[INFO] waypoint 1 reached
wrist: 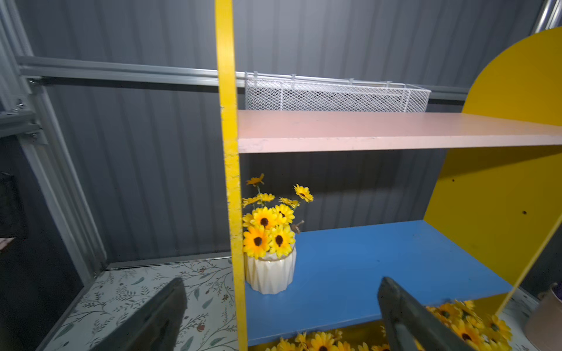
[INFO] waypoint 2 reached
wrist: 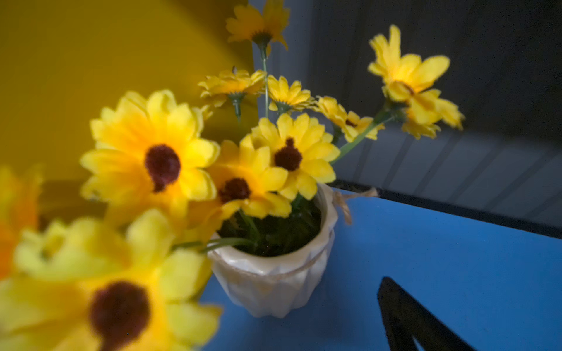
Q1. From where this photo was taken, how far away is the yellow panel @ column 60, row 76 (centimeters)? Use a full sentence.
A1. Relative to the camera, the yellow panel @ column 60, row 76 sits at a depth of 5.8 centimeters.

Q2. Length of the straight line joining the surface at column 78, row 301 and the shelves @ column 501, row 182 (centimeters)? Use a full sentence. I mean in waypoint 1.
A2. distance from the surface at column 78, row 301 to the shelves @ column 501, row 182 is roughly 92.9 centimeters

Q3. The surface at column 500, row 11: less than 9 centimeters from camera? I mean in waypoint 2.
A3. No

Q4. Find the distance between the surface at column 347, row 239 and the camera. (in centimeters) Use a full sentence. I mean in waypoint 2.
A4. In camera coordinates, the surface at column 347, row 239 has a depth of 19.3 centimeters.

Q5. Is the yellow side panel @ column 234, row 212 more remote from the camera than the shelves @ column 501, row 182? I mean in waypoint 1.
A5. No

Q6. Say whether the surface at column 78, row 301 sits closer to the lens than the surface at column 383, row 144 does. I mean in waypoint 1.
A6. No

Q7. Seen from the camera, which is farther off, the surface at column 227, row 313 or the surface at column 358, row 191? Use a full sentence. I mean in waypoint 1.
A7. Between the surface at column 227, row 313 and the surface at column 358, row 191, the one lying at greater depth is the surface at column 358, row 191.

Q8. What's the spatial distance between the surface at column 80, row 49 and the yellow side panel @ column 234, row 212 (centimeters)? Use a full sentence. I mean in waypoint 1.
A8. The estimated distance from the yellow side panel @ column 234, row 212 to the surface at column 80, row 49 is 48.2 centimeters.

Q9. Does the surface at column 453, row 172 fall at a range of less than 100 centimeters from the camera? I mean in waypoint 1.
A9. Yes

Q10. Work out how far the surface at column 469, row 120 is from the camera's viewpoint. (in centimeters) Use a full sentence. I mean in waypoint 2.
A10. The scene depth at the surface at column 469, row 120 is 27.1 centimeters.

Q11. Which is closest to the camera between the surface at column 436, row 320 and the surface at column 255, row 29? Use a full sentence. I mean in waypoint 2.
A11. Weighing the surface at column 436, row 320 against the surface at column 255, row 29 for camera distance, the nearer is the surface at column 436, row 320.

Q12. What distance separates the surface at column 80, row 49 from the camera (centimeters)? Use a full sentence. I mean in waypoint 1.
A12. The range from the camera to the surface at column 80, row 49 is 38.7 centimeters.

